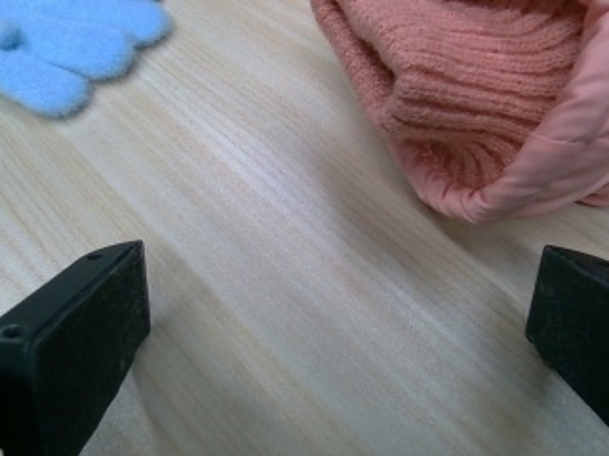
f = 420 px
From the viewpoint of this photo, the surface at (596, 42) is 6.6 cm away.
In this image, the surface at (320, 234) is behind the surface at (469, 54) by roughly 3.5 cm.
From where the picture was taken, the surface at (583, 145) is about 7.2 cm away.
The camera sees the surface at (172, 272) at a depth of 10.5 cm.
